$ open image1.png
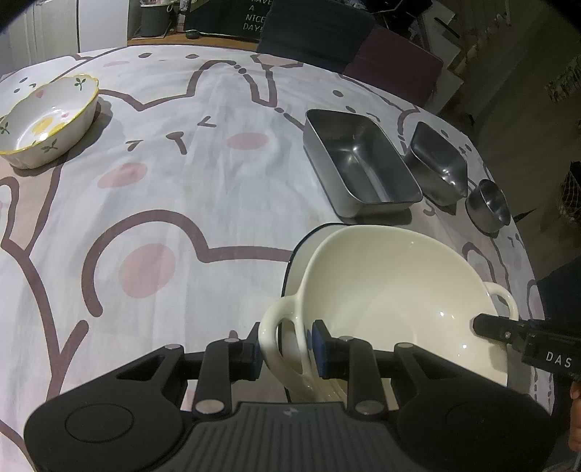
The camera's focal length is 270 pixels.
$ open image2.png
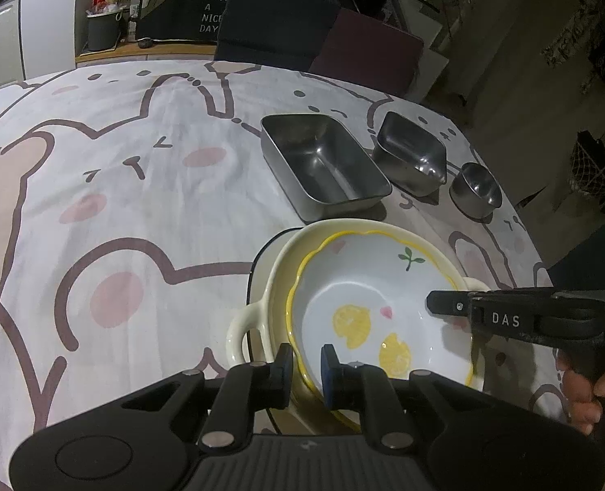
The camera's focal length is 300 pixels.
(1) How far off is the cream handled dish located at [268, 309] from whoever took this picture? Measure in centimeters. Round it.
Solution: Approx. 16 cm.
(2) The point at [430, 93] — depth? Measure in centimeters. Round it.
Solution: Approx. 243 cm.
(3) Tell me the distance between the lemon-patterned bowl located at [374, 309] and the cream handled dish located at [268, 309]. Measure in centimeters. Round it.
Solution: Approx. 10 cm.
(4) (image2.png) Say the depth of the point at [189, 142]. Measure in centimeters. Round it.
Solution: Approx. 32 cm.
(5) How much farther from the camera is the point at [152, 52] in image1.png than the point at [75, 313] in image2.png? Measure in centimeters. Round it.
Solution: 13 cm.
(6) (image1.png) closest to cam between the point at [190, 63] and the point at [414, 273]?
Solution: The point at [414, 273].
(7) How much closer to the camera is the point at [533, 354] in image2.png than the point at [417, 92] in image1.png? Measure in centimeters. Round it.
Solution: 130 cm.
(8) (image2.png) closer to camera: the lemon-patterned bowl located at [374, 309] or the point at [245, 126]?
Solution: The lemon-patterned bowl located at [374, 309].
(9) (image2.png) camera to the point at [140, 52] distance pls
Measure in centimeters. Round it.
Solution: Approx. 145 cm.
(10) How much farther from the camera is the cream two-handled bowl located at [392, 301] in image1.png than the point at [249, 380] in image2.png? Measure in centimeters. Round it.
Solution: 13 cm.
